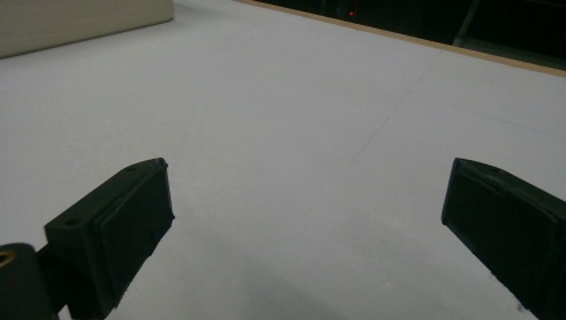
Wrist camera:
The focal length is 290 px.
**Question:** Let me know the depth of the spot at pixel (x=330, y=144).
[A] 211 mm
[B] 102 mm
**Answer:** [A]

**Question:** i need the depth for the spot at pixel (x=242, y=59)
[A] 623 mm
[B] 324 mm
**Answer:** [B]

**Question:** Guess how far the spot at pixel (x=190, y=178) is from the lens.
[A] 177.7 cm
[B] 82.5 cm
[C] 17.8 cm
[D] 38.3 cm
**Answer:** [C]

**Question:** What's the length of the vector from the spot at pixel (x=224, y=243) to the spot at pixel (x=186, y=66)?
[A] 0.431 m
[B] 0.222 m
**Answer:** [B]

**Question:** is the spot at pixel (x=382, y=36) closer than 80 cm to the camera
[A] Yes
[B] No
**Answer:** [A]

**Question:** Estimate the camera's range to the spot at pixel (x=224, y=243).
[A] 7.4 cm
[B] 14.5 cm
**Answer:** [B]

